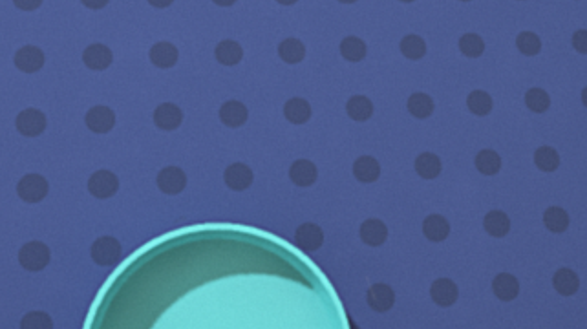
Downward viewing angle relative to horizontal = 73 deg
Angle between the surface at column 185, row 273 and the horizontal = 0 deg
